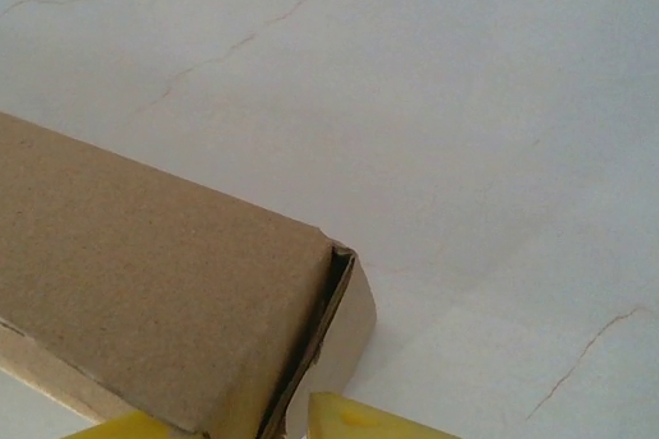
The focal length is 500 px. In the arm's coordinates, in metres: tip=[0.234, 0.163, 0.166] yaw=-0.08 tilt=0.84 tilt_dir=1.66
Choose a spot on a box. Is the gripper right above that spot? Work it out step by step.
Box: at (123, 286)
Spot straight below the gripper: (265, 415)
Offset right in the picture ≈ -0.024 m
Offset up in the picture ≈ 0.022 m
Picture right, in the arm's axes = (cos(yaw), sin(yaw)) = (cos(-0.08), sin(-0.08)) = (0.997, -0.080)
Picture up, in the arm's axes = (-sin(yaw), cos(yaw)) = (0.080, 0.997)
Move = offset right * picture right + offset up * picture up = -0.024 * (0.997, -0.080) + 0.022 * (0.080, 0.997) = (-0.022, 0.024) m
New position = tip + move = (0.234, 0.163) + (-0.022, 0.024) = (0.212, 0.187) m
Distance to move = sqrt((-0.022)^2 + 0.024^2) = 0.033 m
Lined up (within 0.02 m)? 0.033 >= 0.02, so no
